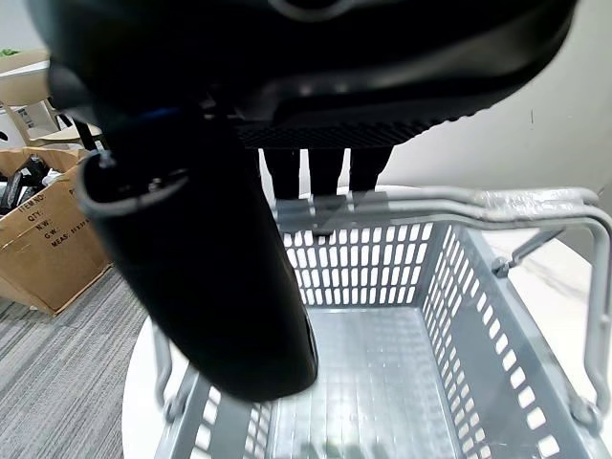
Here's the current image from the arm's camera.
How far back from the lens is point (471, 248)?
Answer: 25.5 centimeters
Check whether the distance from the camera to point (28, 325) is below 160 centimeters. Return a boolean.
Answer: true
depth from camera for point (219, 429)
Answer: 23.3 centimeters
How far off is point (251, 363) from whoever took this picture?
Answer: 6.3 centimeters
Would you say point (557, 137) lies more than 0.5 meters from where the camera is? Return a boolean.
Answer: true
